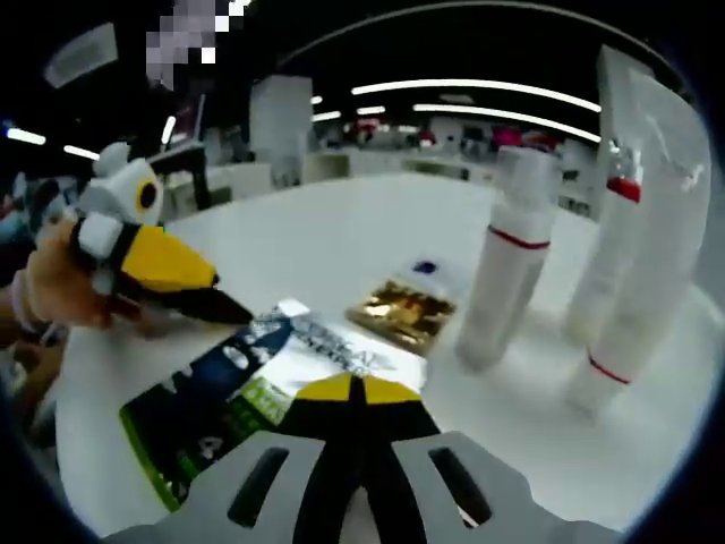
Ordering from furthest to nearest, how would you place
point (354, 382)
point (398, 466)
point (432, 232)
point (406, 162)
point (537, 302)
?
point (406, 162) → point (432, 232) → point (537, 302) → point (354, 382) → point (398, 466)

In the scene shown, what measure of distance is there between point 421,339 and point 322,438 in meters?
0.111

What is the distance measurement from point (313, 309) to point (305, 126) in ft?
15.184

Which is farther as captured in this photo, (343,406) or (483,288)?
(483,288)

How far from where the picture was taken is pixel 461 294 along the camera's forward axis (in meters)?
0.204

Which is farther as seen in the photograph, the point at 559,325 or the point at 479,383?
the point at 559,325

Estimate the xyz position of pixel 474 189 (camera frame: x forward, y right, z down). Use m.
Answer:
(0.731, 0.390, -0.281)

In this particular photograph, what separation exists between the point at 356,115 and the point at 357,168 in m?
2.094

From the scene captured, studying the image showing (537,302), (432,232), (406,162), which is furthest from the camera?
(406,162)

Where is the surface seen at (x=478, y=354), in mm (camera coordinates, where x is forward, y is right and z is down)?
(125, 70, 49)

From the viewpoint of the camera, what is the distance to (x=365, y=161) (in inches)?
108.86

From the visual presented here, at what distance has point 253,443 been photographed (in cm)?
5.3

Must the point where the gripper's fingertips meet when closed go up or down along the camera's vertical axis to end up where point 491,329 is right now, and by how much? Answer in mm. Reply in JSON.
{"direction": "up", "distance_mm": 24}

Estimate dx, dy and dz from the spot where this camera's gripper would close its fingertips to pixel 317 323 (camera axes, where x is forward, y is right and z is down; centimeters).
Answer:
(3.8, -4.2, -1.8)

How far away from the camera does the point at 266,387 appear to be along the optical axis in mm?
116

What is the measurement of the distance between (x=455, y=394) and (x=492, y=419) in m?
0.027

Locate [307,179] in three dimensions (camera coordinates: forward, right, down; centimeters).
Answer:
(311.9, -74.0, -127.5)

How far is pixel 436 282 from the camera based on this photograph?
0.721ft

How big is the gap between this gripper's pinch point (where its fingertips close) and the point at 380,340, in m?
0.031

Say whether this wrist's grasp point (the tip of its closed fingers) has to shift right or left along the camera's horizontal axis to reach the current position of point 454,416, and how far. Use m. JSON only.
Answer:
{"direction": "right", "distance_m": 0.039}

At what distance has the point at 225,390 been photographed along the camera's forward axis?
10.9 centimetres

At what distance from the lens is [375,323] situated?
0.563 ft

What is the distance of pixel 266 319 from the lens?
16.7 cm

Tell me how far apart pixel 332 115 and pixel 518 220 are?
197.84 inches

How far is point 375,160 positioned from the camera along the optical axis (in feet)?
8.783

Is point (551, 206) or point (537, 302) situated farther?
point (537, 302)

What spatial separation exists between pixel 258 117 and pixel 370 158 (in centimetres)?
239.7
